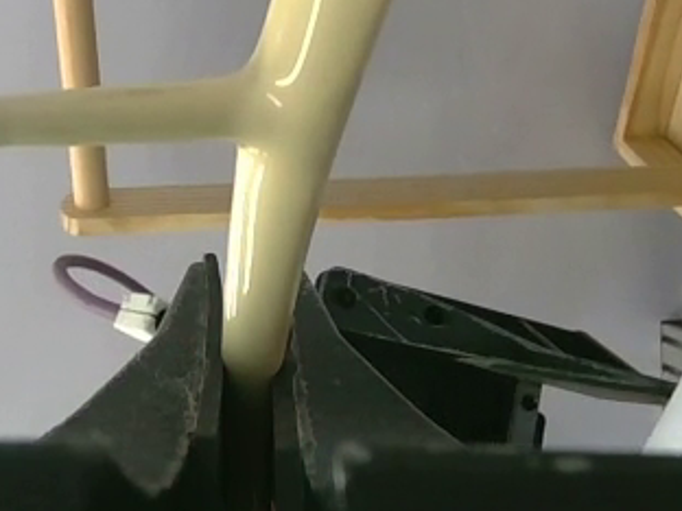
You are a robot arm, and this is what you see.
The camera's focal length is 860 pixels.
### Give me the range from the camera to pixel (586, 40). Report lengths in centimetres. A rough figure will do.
86 cm

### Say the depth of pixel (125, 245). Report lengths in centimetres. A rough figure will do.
81 cm

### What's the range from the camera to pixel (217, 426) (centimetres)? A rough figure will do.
8 cm

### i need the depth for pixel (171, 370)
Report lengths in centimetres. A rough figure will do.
10 cm

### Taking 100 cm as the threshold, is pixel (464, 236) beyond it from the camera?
nope

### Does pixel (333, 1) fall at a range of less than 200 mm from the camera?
yep

